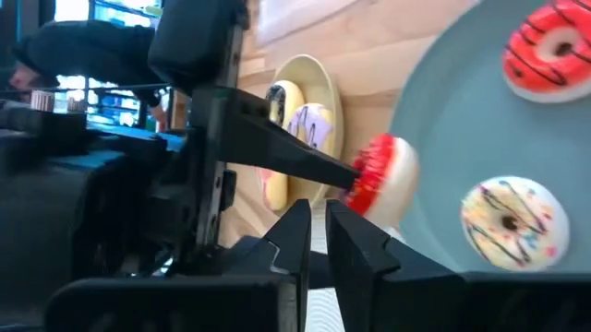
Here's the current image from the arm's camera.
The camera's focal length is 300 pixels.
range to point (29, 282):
9.0 cm
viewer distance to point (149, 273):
13.0 cm
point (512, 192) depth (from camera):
14.8 cm
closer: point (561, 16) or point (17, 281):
Point (17, 281)
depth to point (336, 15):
33.1 cm
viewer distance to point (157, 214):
12.8 cm
